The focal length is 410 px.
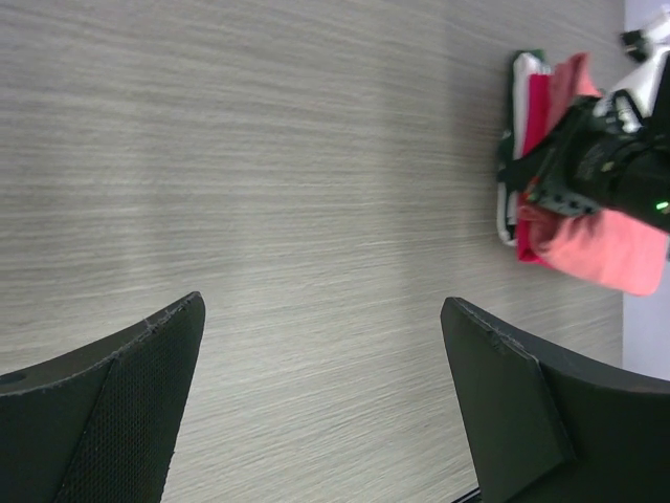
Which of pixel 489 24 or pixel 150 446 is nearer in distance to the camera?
pixel 150 446

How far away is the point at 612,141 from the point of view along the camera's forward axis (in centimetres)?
32.0

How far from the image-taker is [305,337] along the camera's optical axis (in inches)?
13.15

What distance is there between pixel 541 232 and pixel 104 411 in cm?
41.5

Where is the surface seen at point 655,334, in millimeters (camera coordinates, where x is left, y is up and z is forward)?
(-516, -130, 655)

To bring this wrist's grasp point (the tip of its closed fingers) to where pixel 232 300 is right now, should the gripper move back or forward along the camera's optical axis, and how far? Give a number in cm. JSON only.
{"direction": "forward", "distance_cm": 15.1}

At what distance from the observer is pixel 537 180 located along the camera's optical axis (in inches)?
14.38

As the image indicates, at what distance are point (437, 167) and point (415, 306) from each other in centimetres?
14.1

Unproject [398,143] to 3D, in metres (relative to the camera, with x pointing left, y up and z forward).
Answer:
(-0.058, 0.103, 0.383)

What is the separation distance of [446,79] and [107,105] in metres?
0.31

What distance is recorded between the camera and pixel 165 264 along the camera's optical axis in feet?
0.90

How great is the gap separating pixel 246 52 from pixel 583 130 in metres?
0.28

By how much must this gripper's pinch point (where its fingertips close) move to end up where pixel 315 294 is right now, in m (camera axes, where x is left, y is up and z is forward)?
(0.013, -0.016, 0.189)

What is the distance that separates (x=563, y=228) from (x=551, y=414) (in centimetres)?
36.9

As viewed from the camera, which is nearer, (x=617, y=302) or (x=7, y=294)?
(x=7, y=294)

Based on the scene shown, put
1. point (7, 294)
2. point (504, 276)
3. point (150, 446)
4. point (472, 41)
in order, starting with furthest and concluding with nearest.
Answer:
point (504, 276)
point (472, 41)
point (7, 294)
point (150, 446)

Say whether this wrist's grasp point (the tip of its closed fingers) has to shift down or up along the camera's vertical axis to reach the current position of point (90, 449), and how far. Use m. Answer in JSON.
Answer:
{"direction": "down", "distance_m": 0.019}

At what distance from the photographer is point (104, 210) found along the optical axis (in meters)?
0.25

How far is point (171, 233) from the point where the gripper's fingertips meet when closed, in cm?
16.9

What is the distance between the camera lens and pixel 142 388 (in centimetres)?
9.8

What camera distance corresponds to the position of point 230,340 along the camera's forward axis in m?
0.30

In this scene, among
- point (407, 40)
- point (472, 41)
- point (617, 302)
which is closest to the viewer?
point (407, 40)

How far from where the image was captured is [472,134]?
440 mm

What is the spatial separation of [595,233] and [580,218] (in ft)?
0.09

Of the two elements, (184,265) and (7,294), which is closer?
(7,294)

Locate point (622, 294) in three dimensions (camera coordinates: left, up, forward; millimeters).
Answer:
(-454, -65, 644)

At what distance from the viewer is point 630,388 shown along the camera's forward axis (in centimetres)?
6.2
